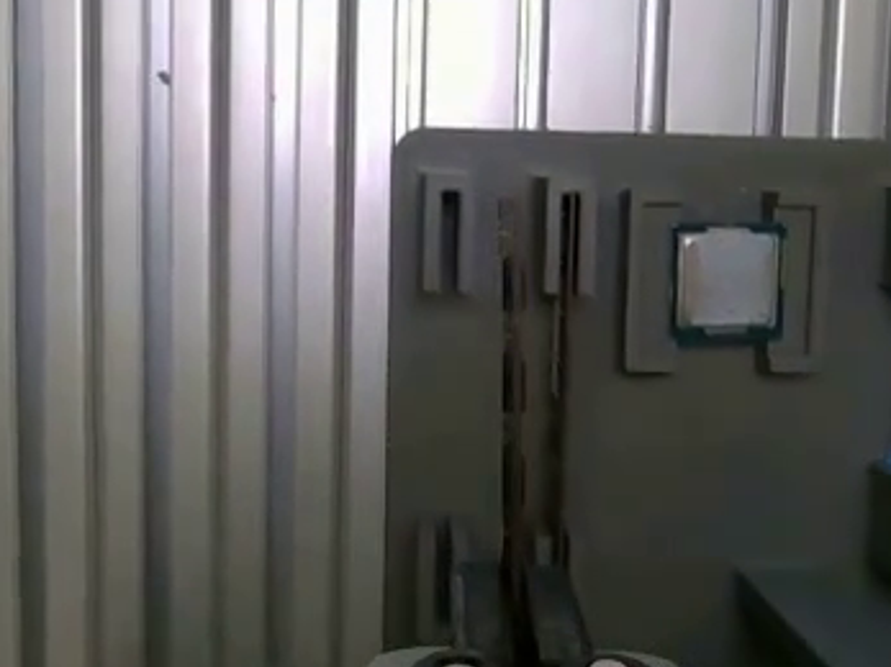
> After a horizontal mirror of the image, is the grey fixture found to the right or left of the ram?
Left.
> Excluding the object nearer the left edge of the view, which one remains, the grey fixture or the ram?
The grey fixture.
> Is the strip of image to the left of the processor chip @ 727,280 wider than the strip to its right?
Yes.
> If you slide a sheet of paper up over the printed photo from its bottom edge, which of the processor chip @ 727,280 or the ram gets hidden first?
The ram.
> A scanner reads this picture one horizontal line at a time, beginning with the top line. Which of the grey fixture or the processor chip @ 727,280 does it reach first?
The processor chip.
